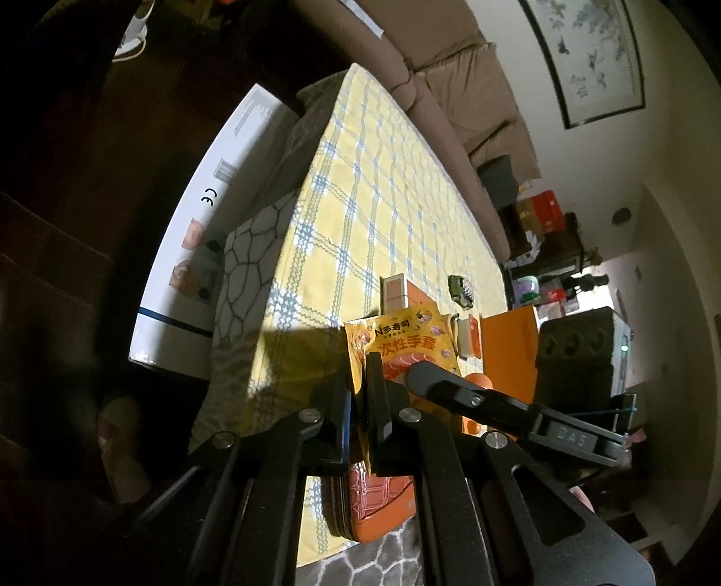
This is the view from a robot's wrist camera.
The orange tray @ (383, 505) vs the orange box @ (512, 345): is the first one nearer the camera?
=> yes
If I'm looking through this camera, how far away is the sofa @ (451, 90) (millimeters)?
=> 1096 mm
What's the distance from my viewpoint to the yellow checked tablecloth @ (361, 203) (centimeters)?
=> 20.4 cm
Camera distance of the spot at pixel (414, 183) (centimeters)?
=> 33.2 cm
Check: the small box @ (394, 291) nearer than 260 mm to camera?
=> yes
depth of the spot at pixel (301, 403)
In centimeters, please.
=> 11.4 cm
